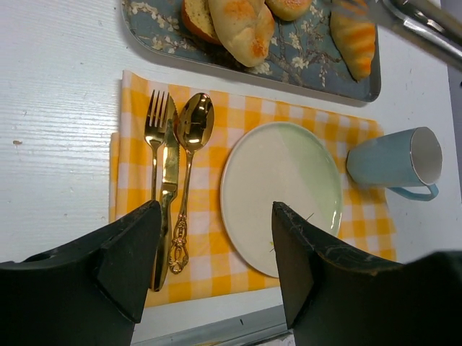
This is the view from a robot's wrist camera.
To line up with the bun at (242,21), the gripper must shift right.
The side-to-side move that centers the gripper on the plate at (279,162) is 7.9cm right.
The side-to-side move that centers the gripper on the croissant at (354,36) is 21.0cm right.
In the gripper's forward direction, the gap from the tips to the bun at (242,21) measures 24.7cm.
